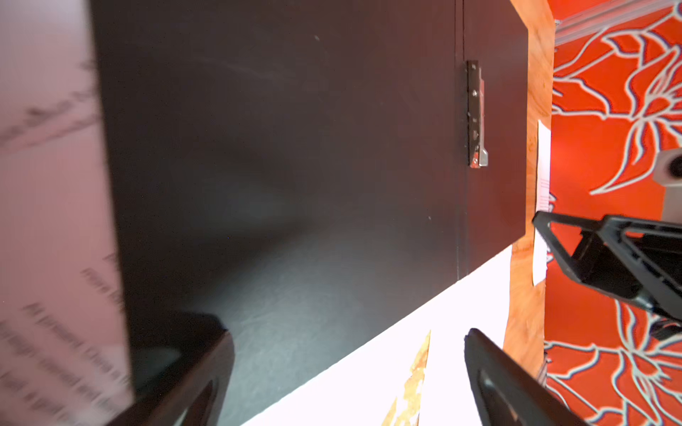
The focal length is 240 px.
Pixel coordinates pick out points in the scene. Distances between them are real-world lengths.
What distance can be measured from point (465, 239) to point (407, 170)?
4.59 inches

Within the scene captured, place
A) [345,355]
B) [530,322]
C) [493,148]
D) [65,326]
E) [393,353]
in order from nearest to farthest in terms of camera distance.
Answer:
[65,326] < [345,355] < [393,353] < [493,148] < [530,322]

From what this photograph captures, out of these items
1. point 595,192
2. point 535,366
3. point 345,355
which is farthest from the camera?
point 595,192

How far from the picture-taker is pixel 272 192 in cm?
10.7

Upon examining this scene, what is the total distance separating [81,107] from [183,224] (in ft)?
0.135

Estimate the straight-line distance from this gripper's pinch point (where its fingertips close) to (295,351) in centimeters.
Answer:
3.7

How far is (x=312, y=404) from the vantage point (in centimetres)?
12.6

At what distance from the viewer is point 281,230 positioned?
4.35 inches

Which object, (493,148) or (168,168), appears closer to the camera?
(168,168)

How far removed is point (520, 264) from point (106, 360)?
0.483 meters

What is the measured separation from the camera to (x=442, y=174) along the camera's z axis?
208 mm

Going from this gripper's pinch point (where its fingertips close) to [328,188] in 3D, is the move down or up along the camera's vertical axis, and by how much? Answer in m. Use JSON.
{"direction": "up", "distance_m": 0.059}

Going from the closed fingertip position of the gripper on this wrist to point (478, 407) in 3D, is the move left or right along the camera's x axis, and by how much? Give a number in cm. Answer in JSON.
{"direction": "right", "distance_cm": 4.7}

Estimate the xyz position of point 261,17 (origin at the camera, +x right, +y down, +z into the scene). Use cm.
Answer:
(-3.6, -7.5, 10.2)

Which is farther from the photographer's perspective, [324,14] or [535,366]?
[535,366]

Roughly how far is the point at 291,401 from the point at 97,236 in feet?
0.345

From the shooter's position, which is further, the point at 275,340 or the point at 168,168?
the point at 275,340

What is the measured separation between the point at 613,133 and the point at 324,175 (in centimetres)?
71.7

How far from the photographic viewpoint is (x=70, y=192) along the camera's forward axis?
0.224 ft

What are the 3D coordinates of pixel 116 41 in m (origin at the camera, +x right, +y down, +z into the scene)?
(-0.071, -0.047, 0.073)

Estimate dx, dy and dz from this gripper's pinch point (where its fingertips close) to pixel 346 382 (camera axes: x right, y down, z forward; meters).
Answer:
(0.001, 0.047, 0.047)

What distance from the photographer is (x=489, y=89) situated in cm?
27.5

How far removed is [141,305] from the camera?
0.079m

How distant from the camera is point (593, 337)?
534 millimetres

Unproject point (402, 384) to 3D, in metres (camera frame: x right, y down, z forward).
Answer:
(0.042, 0.127, 0.181)

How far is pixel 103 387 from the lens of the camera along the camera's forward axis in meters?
0.074

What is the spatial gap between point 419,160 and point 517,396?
0.472 feet
